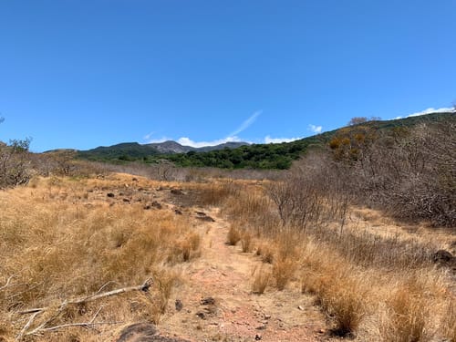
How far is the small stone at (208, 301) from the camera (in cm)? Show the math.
Opposite edges: (200, 301), (215, 301)
Physical span: about 19.5 cm
Span in pixels = 215 - 200 = 15 px
Focal length: about 280 px
Distance from the camera = focal length * physical span / span in pixels = 280 * 19.5 / 15 = 364.0 cm
